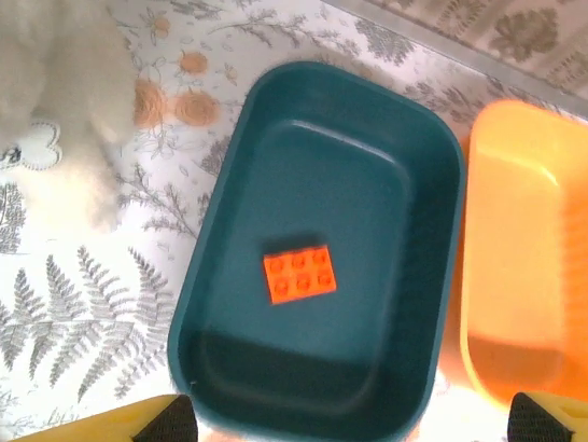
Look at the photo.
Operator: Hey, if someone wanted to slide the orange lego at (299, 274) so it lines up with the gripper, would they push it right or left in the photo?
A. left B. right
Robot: B.
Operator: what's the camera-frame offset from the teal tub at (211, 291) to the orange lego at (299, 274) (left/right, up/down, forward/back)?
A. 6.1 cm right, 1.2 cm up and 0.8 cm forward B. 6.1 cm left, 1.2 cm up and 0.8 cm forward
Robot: A.
